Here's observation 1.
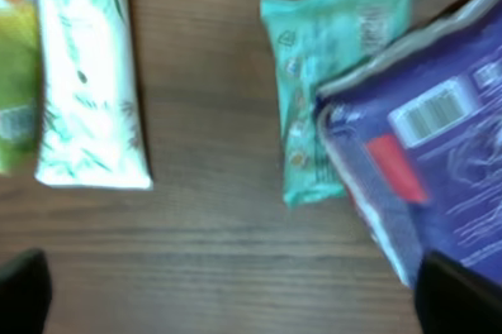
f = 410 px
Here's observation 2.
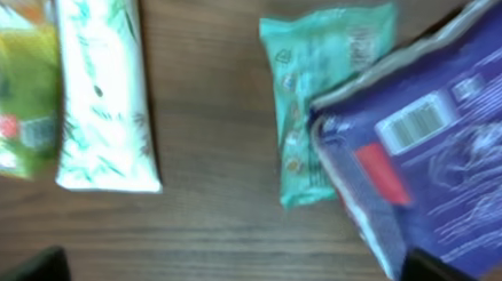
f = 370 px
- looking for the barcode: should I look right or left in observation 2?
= right
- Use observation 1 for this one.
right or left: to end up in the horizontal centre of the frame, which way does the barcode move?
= left
